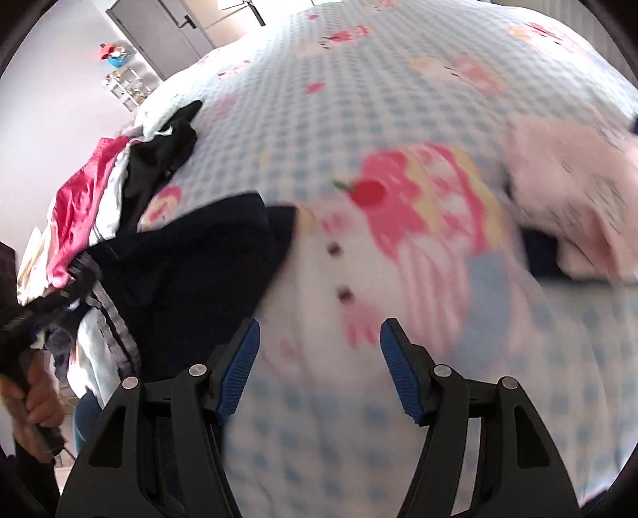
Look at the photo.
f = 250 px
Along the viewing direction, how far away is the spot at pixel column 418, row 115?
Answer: 21.3 cm
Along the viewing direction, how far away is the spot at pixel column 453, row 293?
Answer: 13.0 cm
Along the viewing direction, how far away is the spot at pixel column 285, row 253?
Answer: 19.0 cm
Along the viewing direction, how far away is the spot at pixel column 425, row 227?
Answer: 16.0 cm
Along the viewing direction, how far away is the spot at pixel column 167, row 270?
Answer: 19.4 cm
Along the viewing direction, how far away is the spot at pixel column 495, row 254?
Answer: 12.8 cm
